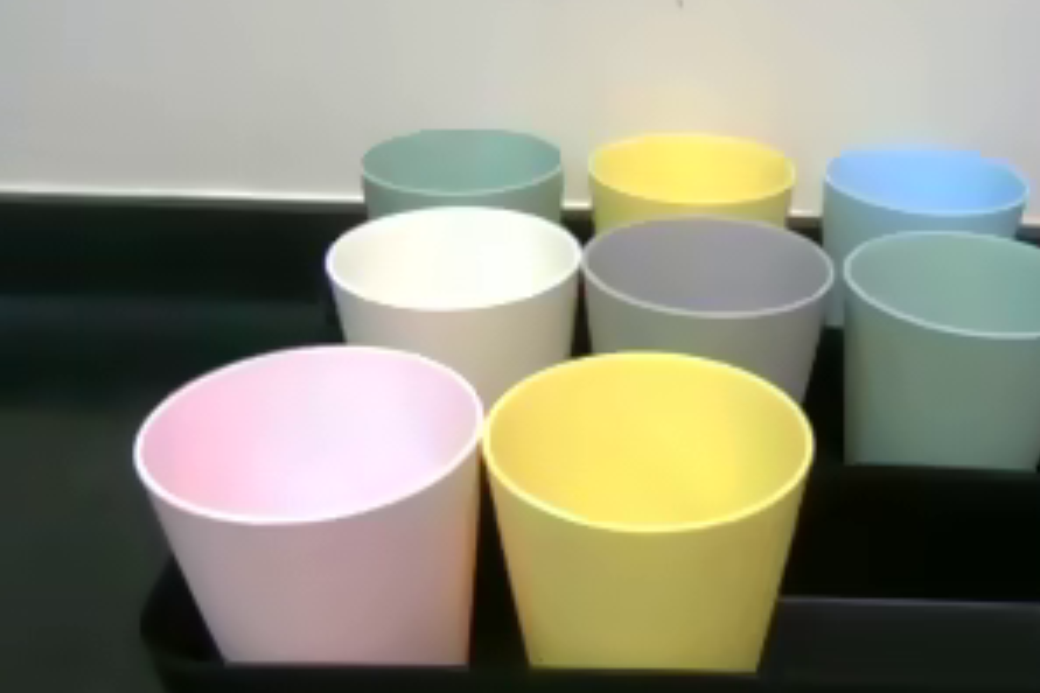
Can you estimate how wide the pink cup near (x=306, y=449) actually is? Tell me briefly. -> Close to 67 mm.
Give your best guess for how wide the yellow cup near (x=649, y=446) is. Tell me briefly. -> roughly 65 mm
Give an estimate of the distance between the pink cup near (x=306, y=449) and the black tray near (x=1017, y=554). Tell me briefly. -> Somewhere around 199 mm.
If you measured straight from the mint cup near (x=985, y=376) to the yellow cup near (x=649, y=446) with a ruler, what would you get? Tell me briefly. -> I get 101 mm.
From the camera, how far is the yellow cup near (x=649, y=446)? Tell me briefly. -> Estimated at 293 mm.
